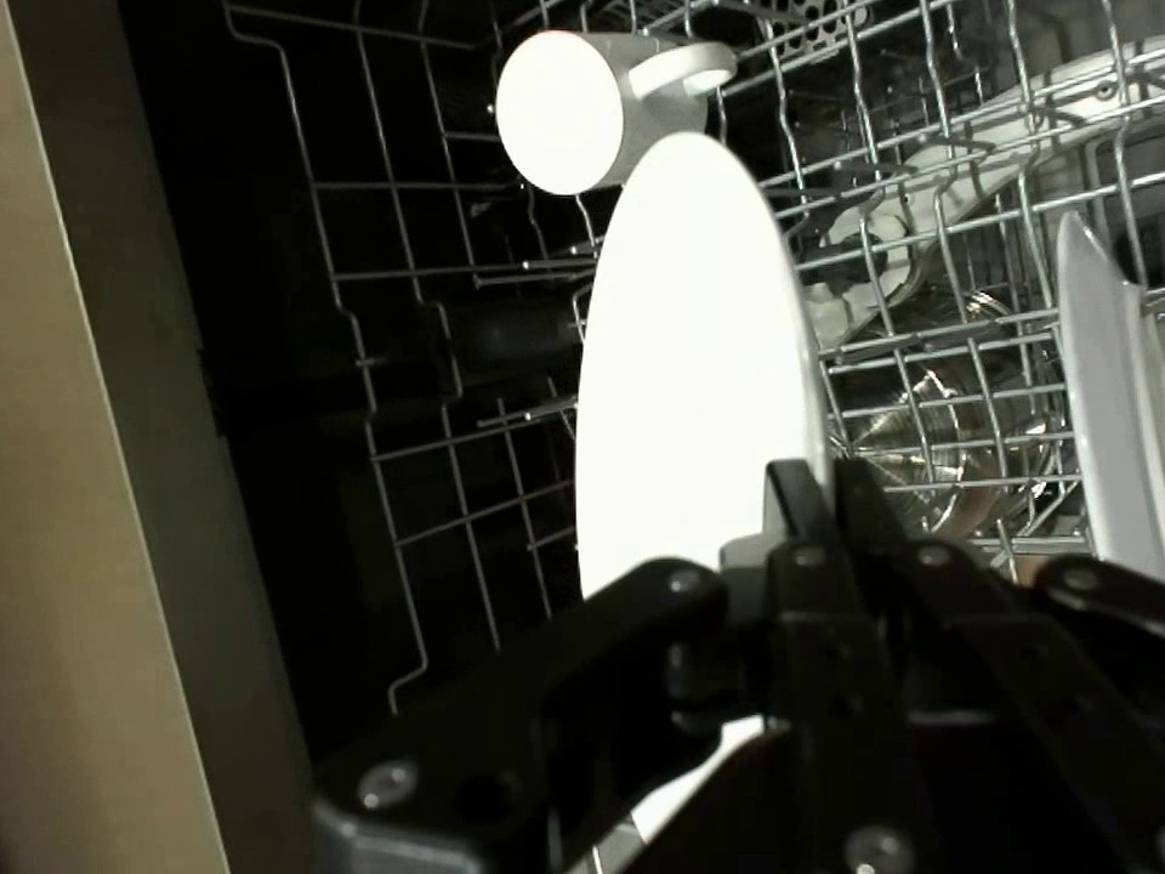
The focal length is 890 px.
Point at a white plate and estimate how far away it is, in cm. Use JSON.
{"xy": [694, 305], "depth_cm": 26.1}
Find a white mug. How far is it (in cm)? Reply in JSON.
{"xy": [603, 92], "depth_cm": 45.4}
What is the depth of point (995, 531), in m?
0.501
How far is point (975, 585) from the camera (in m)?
0.122
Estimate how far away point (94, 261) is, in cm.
36.9
